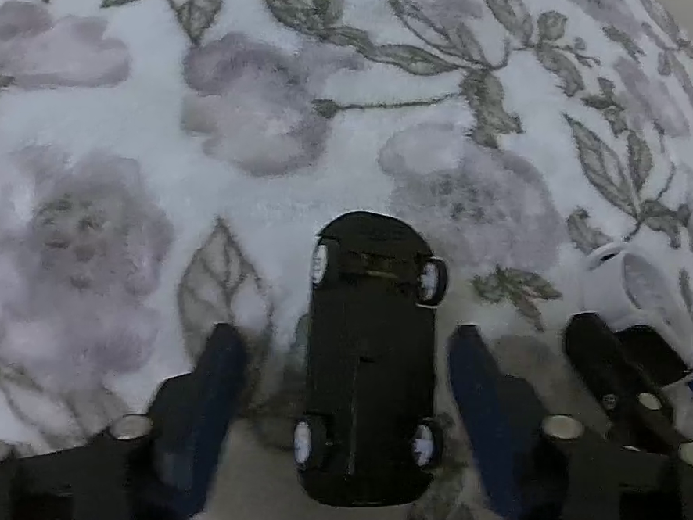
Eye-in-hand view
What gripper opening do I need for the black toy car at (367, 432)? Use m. It's about 0.032m across.
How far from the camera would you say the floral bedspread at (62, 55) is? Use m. Approximately 0.136m.
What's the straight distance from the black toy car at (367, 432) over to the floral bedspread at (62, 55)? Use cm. Roughly 14.8cm.
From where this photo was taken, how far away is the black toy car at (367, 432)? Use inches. Maybe 4.0in.
